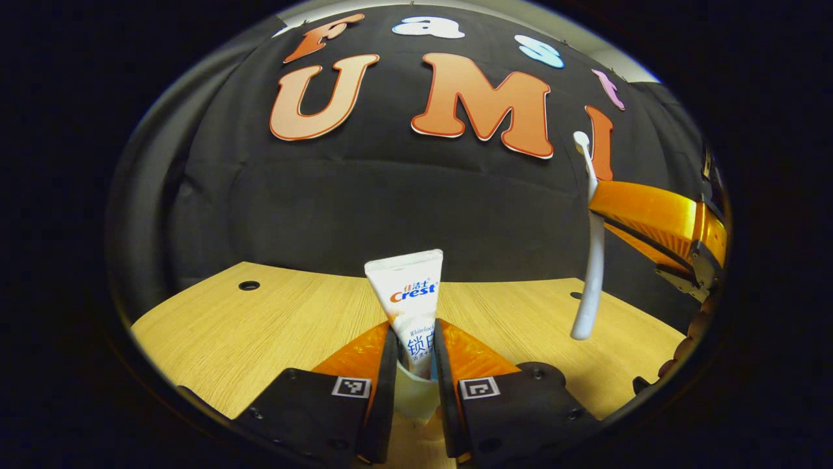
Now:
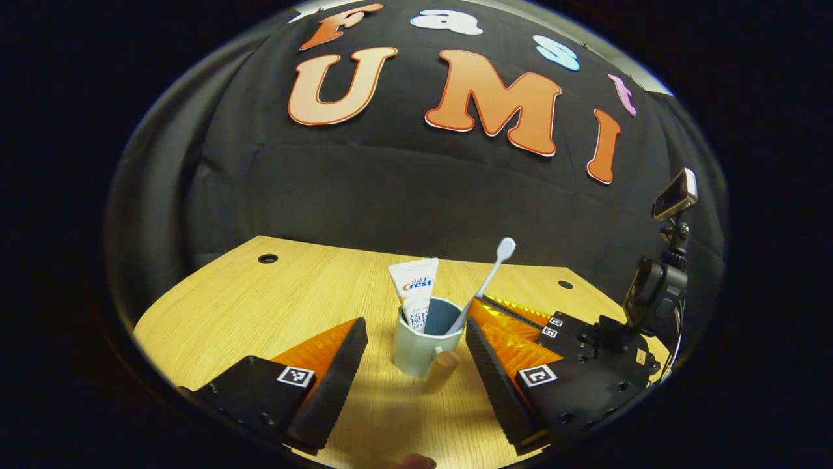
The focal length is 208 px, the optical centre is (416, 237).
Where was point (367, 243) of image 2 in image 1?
[356, 267]
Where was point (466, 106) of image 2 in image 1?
[455, 110]
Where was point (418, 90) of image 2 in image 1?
[402, 96]
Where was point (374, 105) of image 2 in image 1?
[357, 114]
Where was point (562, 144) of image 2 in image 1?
[558, 144]
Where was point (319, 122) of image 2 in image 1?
[301, 137]
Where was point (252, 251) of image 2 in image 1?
[233, 277]
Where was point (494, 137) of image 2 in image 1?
[487, 142]
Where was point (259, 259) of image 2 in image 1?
[239, 286]
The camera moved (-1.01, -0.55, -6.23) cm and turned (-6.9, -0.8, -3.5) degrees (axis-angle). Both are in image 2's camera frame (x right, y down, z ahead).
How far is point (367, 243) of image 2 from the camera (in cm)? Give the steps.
In image 1: (356, 267)
Lens distortion: small
Corrected for the turn = (356, 267) rotated by (6.9, 0.8, 3.5) degrees = (359, 238)
Parallax in x = 359 − 367 = -8 px, too small to triangulate
Depth ≈ 60.8 cm
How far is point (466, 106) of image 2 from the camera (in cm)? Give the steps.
In image 1: (455, 110)
Lens distortion: too large to triangulate
Depth ≈ 45.4 cm
